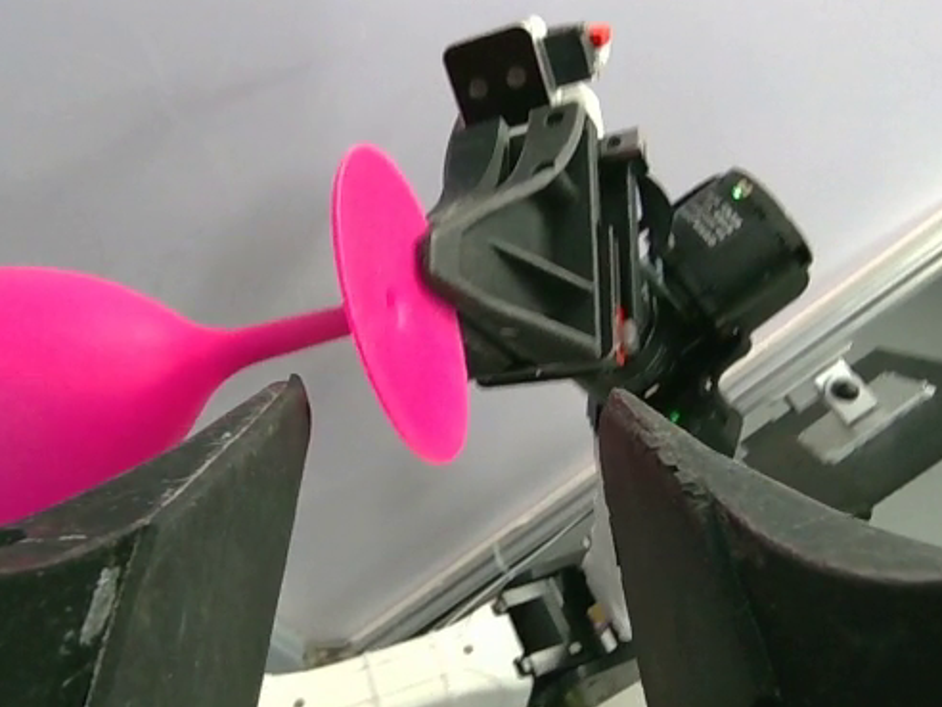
Which way is the disc located at (404, 330) from the fingertips, left or right, and how far? left: 1.0 centimeters
